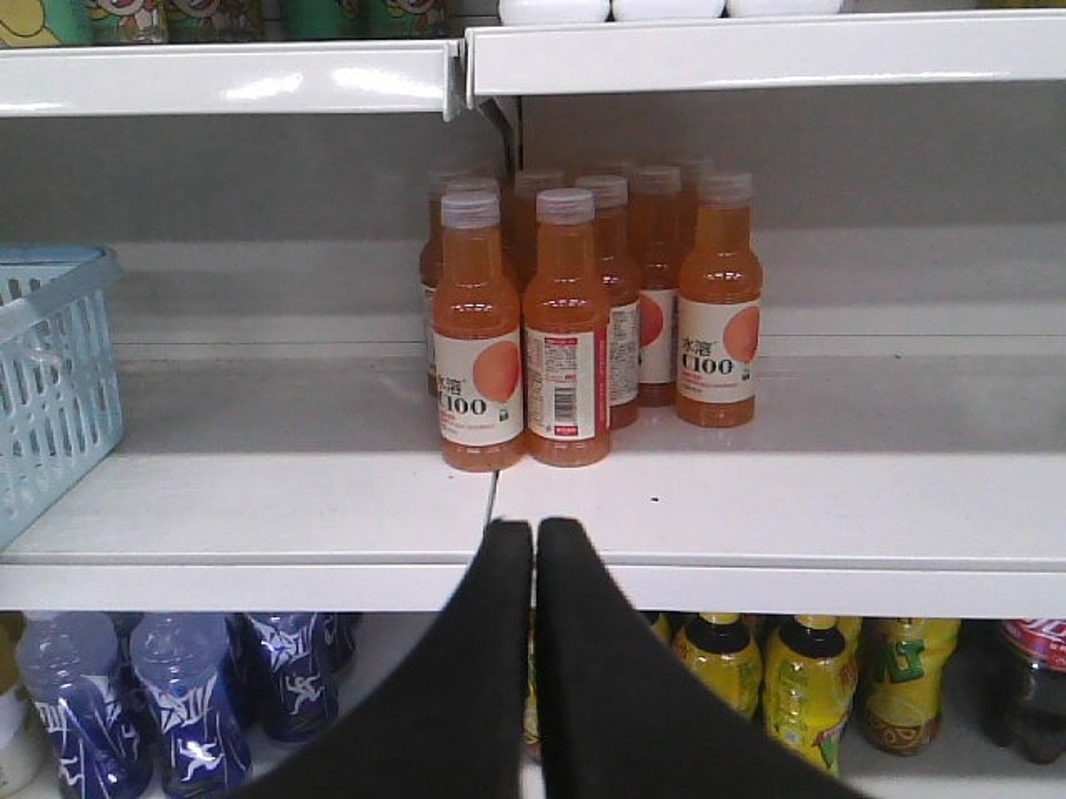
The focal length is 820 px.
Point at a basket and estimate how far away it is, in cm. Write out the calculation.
Location: (60, 406)
Endpoints: (61, 247), (61, 495)
Span in pixels = 495 − 247 = 248 px
Physical span ≈ 18.7 cm
Depth = focal length × physical span ÷ span in pixels = 820 × 18.7 ÷ 248 = 61.8 cm
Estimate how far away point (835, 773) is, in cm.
64.0
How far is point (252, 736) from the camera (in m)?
0.742
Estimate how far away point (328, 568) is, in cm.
50.8
